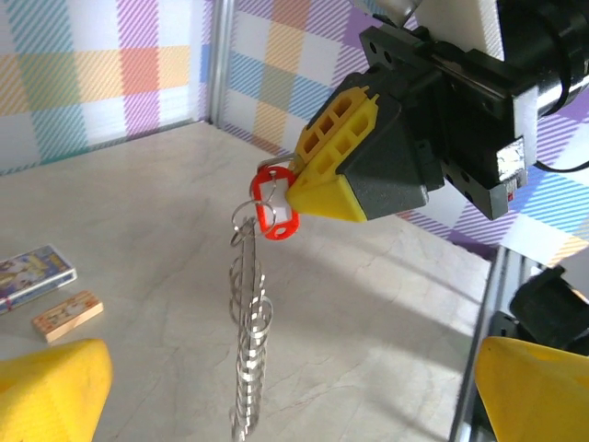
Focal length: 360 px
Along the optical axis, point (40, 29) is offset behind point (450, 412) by 5.9in.
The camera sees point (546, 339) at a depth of 14.4in.
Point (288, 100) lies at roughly 33.0in from the camera.
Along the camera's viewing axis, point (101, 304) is 15.7in out.
